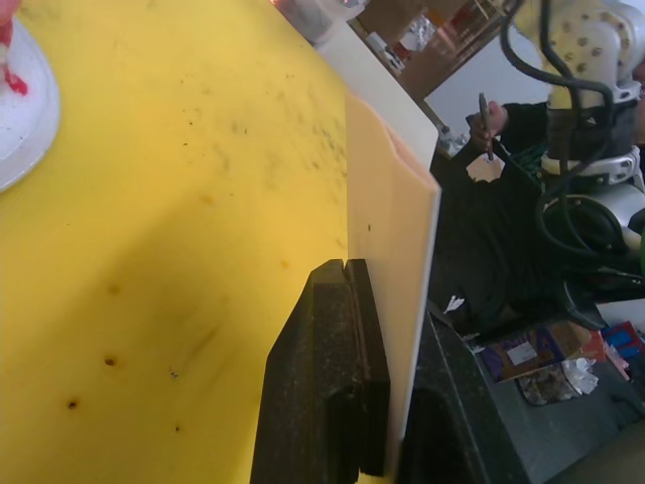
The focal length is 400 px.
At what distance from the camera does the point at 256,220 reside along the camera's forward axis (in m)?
0.200

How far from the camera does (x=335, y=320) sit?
0.068m

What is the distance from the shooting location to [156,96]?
0.653ft

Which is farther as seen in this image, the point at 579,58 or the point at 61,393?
the point at 579,58

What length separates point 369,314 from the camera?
2.70 inches

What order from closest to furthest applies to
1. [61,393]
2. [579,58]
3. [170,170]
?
[61,393] < [170,170] < [579,58]

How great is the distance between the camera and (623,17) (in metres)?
0.273

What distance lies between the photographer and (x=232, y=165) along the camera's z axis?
0.210 metres

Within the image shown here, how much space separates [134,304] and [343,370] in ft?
0.326

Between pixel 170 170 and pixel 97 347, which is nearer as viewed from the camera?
pixel 97 347

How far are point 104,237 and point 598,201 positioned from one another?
0.376 meters

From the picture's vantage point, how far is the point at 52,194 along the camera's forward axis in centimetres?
13.8

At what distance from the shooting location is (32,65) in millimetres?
143

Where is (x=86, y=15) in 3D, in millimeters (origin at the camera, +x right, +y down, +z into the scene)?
(-116, -111, 195)

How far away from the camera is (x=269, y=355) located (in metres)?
0.068

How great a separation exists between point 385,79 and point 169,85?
38.6 centimetres

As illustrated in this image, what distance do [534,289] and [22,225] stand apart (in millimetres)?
976

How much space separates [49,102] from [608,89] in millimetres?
349

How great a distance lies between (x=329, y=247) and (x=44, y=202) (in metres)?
0.138

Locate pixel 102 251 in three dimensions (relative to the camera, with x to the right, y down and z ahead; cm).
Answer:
(-7.6, 0.4, 13.7)

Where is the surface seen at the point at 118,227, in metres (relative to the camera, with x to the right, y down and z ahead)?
(-0.075, -0.005, 0.146)

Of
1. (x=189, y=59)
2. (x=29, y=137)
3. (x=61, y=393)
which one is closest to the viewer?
(x=61, y=393)

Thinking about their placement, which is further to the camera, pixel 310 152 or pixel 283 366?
pixel 310 152
